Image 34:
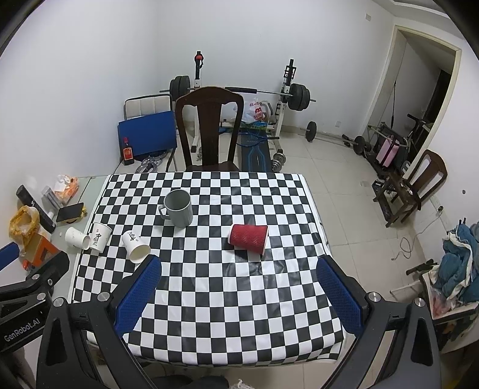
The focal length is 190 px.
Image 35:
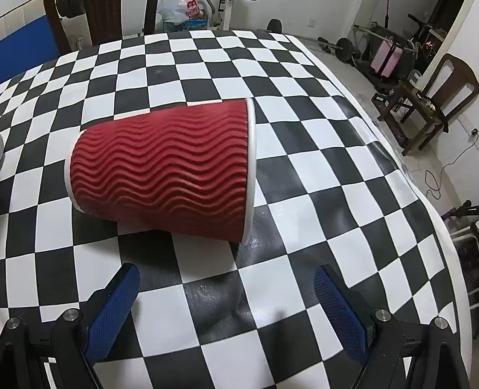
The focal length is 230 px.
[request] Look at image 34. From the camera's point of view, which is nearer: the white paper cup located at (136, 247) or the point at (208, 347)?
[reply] the point at (208, 347)
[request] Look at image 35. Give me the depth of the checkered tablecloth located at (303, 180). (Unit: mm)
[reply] 194 mm
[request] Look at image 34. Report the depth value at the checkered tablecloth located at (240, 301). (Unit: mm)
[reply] 446 mm
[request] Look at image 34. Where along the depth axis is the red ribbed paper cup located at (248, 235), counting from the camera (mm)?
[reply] 509 mm
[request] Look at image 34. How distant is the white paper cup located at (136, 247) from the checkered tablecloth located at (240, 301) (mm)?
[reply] 322 mm
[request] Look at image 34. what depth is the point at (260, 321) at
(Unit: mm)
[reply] 409 mm
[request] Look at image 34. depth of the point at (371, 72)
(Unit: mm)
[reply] 1716 mm
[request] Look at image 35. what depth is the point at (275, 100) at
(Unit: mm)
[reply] 244 mm
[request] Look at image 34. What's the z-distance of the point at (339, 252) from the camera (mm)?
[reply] 1337 mm
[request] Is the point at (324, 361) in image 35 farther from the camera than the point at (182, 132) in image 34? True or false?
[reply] false
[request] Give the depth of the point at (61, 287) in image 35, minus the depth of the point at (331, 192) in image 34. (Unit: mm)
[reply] -1692 mm
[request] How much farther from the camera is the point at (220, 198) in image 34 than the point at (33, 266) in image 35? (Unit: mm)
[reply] 560 mm
